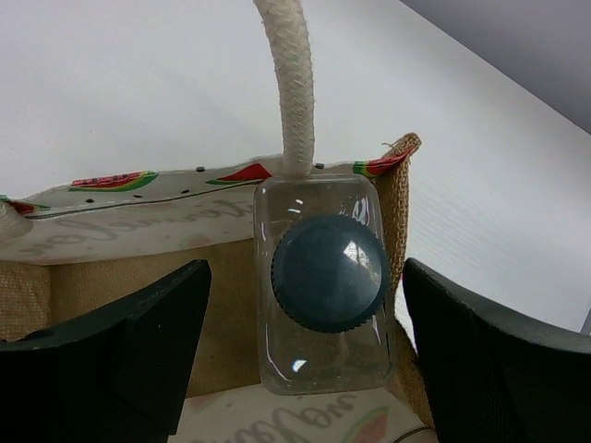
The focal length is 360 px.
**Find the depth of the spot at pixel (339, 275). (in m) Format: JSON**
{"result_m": 0.106}

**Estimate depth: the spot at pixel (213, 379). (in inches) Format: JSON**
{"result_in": 10.0}

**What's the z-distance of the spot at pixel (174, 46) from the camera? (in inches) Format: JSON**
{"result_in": 12.4}

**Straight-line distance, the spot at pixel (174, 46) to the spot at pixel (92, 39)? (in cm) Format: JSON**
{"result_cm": 6.8}

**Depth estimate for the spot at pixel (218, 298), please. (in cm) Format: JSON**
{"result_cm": 26.6}

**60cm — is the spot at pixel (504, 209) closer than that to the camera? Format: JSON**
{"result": true}

